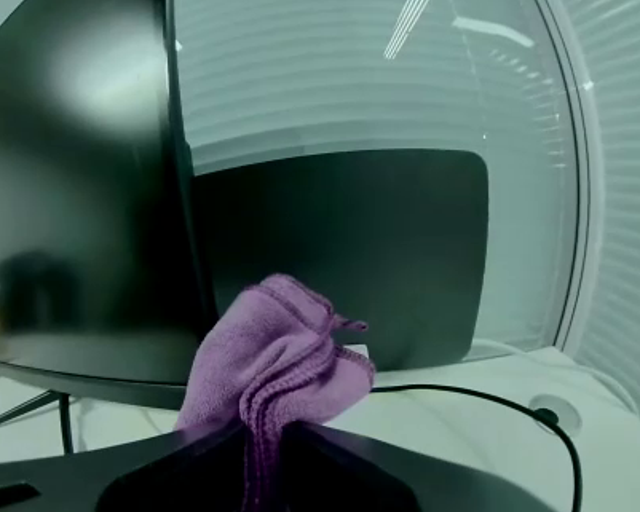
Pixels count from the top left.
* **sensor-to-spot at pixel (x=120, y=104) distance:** 8.0 centimeters
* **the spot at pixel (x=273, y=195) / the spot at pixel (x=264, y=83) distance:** 13.7 centimeters
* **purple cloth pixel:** (x=273, y=346)
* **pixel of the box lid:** no box lid in view
